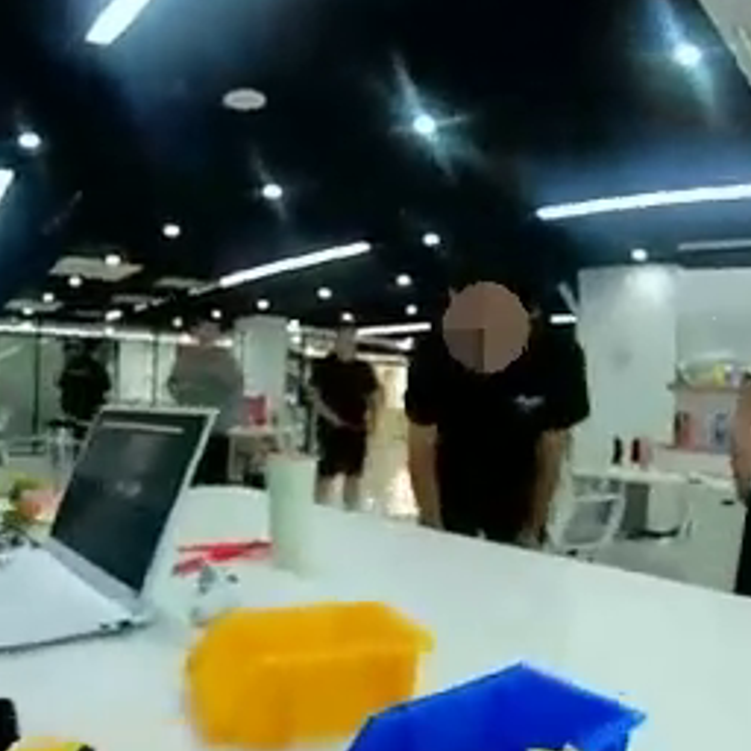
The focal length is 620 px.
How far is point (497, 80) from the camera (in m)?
2.510
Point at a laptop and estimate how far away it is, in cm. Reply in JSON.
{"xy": [71, 585], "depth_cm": 75.0}
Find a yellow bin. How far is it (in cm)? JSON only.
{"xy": [280, 679], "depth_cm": 42.5}
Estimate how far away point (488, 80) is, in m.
2.529
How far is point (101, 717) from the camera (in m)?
0.456
